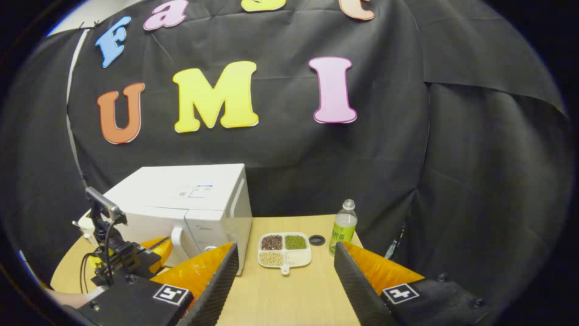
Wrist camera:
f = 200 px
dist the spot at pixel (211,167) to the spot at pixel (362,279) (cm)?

My estimate is 60.1 cm.

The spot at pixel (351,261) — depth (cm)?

It's about 10.5 cm away.

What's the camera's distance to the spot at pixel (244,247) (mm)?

499 mm from the camera.

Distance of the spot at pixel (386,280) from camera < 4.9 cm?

No.

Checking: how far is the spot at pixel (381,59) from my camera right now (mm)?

It's about 620 mm away.

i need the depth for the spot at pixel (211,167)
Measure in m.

0.602 m.

